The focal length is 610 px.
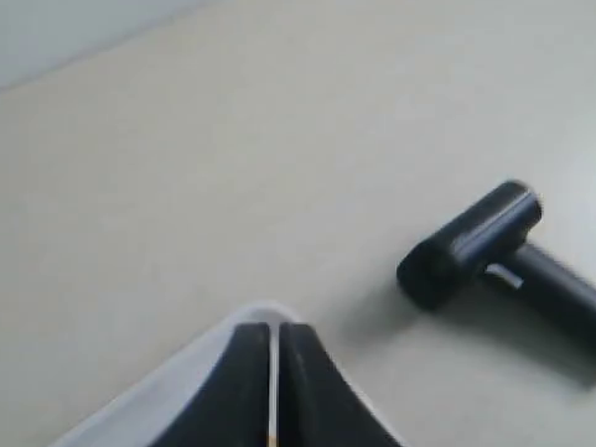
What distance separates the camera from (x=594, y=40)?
625mm

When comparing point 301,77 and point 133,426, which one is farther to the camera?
point 301,77

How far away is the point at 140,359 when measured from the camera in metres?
0.40

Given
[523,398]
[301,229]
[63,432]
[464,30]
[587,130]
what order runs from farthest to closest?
[464,30]
[587,130]
[301,229]
[523,398]
[63,432]

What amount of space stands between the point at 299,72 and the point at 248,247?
0.642 feet

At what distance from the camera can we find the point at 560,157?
21.03 inches

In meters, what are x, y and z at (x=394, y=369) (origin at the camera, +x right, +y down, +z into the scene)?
(0.065, 0.098, 0.417)

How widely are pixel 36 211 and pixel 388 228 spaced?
0.884 ft

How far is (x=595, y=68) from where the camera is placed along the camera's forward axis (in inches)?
23.70

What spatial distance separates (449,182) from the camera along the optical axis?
50.9 cm

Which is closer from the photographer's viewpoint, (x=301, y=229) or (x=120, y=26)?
(x=301, y=229)

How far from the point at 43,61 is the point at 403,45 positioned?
1.099 feet

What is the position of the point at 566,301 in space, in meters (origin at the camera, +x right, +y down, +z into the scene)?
(0.177, 0.051, 0.415)

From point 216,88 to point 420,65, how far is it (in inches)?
7.74

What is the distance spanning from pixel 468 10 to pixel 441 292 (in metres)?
0.35

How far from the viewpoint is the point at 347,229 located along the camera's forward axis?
473mm

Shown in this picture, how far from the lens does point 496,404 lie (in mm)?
412

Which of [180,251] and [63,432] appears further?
[180,251]

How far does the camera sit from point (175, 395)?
1.293ft

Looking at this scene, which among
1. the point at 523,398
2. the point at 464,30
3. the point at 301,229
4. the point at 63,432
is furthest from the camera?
the point at 464,30

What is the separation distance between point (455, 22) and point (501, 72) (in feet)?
0.26

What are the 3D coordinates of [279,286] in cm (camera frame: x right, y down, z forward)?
(-1.4, 4.6, 44.1)

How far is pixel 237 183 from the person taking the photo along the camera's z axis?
0.49 meters
